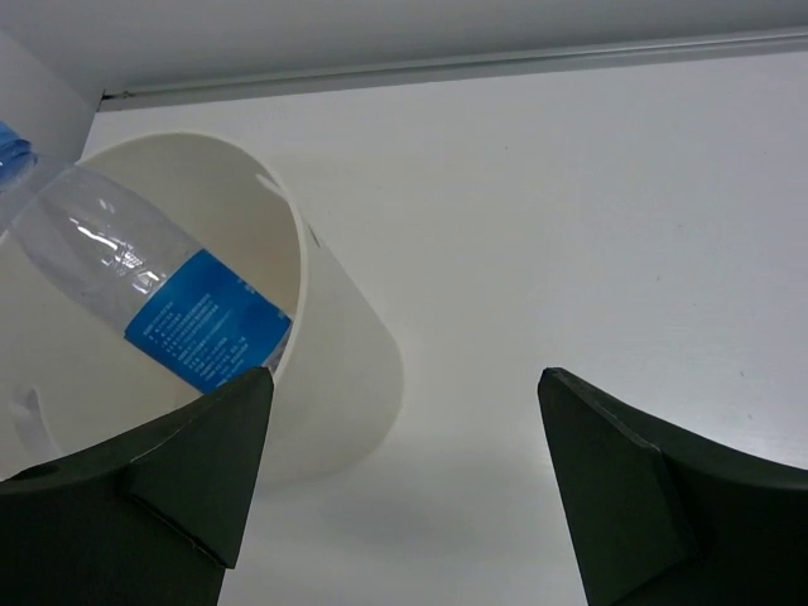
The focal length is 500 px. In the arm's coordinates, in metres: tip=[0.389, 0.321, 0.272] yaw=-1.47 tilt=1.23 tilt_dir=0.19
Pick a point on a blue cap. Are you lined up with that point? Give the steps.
Blue cap: pixel (15, 150)
Where the gripper would land if it went straight down: (492, 455)
Offset right in the image ≈ -0.196 m
Offset up in the image ≈ 0.125 m
Image right, in the arm's axes = (cos(yaw), sin(yaw)) = (cos(-1.47), sin(-1.47)) = (0.101, -0.995)
Image up, in the arm's axes = (-sin(yaw), cos(yaw)) = (0.995, 0.101)
Move = offset right × image right + offset up × image up = -0.196 × (0.101, -0.995) + 0.125 × (0.995, 0.101) = (0.105, 0.208) m
Goal = tip + move = (0.389, 0.321) + (0.105, 0.208) = (0.494, 0.529) m
Distance to move = √(0.105² + 0.208²) = 0.233 m
Lined up (within 0.02 m)? 0.233 ≥ 0.02, so no
